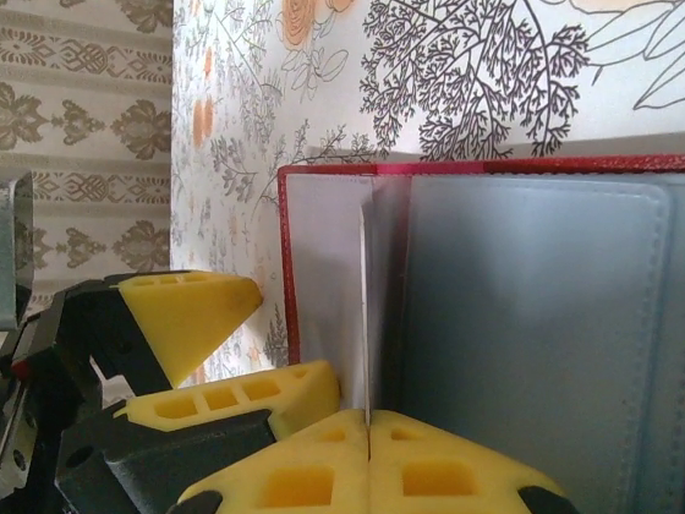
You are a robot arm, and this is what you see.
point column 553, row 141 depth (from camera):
9 cm.
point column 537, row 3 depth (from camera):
9 cm.
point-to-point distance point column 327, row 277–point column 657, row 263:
10 cm.
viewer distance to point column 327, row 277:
15 cm.
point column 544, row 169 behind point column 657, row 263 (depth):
2 cm.
